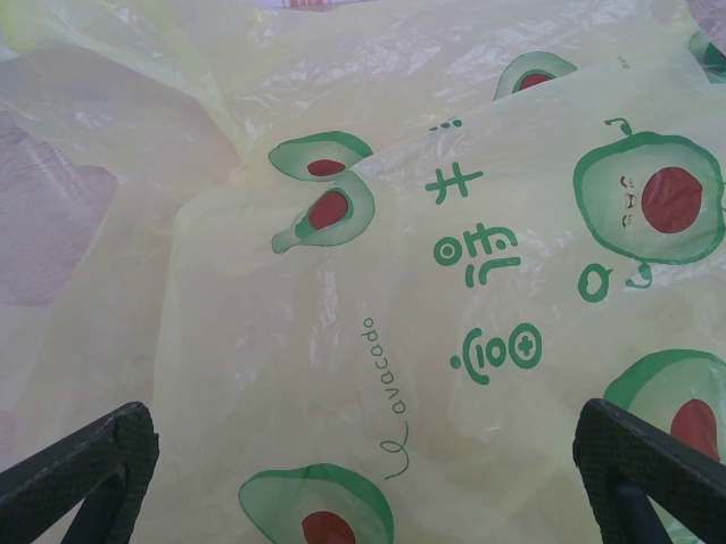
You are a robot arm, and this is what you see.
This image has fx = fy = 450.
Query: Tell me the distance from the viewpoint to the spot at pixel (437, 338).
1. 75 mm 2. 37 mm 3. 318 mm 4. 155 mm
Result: 4
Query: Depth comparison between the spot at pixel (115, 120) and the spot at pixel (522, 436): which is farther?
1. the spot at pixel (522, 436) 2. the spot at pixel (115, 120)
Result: 2
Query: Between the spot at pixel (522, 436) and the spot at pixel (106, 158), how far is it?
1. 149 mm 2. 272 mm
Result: 2
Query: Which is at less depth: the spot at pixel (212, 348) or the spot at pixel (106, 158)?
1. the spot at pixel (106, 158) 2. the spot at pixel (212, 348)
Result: 2
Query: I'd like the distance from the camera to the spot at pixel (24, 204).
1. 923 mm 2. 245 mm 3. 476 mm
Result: 2
